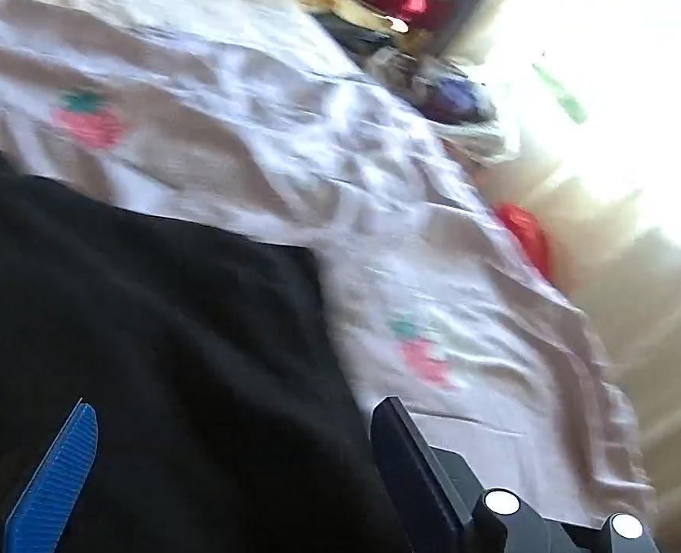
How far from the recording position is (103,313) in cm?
16.7

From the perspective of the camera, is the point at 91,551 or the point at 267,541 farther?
the point at 267,541

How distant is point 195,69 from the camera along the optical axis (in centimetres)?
41.7

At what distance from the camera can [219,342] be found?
0.195 meters

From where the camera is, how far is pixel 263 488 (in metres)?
0.164

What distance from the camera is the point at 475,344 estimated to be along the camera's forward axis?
1.292ft

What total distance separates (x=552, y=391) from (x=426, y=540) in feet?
1.353

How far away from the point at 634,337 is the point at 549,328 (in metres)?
1.178

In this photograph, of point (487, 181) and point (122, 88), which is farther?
point (487, 181)

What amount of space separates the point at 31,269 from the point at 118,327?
0.142 feet

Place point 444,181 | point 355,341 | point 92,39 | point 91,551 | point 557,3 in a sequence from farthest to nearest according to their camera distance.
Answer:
point 557,3 > point 444,181 > point 92,39 > point 355,341 > point 91,551

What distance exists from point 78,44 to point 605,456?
65.2cm

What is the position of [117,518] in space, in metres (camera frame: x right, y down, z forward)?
(-0.070, 0.081, 0.129)

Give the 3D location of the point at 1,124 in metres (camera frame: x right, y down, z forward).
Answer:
(-0.214, -0.103, 0.239)

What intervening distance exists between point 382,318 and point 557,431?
22.8cm

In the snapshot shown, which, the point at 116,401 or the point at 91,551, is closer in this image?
the point at 91,551

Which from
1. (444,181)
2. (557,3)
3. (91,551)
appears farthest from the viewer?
(557,3)

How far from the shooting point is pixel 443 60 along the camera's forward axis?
1600 mm

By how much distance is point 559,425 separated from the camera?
16.34 inches

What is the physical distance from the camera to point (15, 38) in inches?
11.63

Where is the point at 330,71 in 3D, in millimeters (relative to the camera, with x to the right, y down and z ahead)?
(-4, -323, 707)

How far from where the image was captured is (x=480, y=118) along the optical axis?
4.875ft

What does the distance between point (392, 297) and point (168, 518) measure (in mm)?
251
